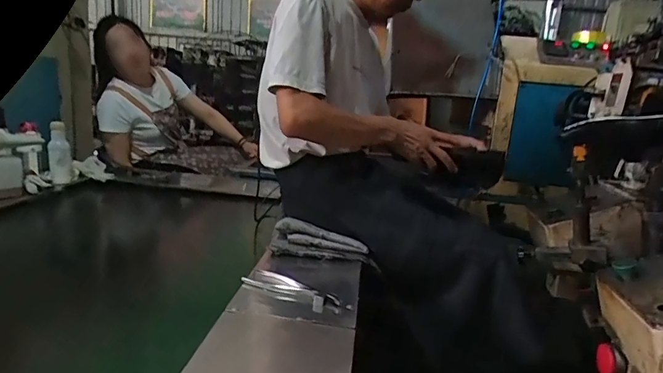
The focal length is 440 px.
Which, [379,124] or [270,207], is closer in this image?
[379,124]

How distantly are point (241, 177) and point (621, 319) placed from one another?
4.443 feet

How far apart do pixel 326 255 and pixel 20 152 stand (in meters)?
1.190

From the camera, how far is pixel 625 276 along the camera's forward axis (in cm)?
82.4

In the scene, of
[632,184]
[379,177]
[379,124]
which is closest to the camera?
[379,124]

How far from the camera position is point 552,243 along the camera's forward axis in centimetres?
123.9

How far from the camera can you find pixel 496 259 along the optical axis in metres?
1.024

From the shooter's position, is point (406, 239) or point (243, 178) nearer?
point (406, 239)

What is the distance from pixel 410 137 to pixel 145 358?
1.332 metres

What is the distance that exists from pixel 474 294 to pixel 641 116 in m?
0.564

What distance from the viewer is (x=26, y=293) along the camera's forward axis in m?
1.425

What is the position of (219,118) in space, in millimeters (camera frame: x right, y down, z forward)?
(-516, -314, 2036)

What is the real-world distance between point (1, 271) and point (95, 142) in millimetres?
1017

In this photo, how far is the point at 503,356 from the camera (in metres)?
1.061

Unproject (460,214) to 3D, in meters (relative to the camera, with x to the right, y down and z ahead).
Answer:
(0.315, 0.069, 1.078)

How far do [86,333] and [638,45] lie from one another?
2.026m

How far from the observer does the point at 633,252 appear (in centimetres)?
117.2

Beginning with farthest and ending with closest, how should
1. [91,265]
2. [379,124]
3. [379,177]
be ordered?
[91,265] → [379,177] → [379,124]

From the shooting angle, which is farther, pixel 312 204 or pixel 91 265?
pixel 91 265

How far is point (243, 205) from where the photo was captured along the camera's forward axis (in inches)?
60.64

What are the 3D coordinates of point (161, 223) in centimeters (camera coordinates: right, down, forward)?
(-77.3, 17.0, 200.9)

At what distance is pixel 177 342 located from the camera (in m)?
1.817

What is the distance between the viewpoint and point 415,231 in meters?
1.004
